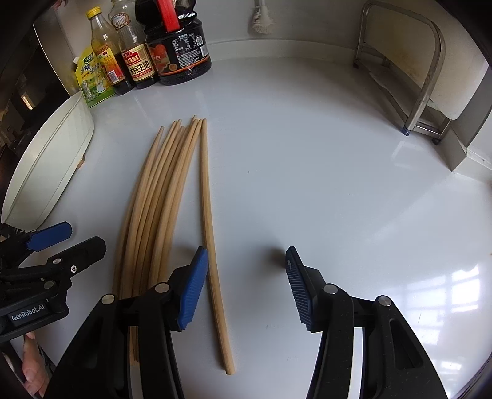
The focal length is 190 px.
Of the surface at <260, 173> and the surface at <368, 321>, the surface at <260, 173> is lower.
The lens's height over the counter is 131 millimeters.
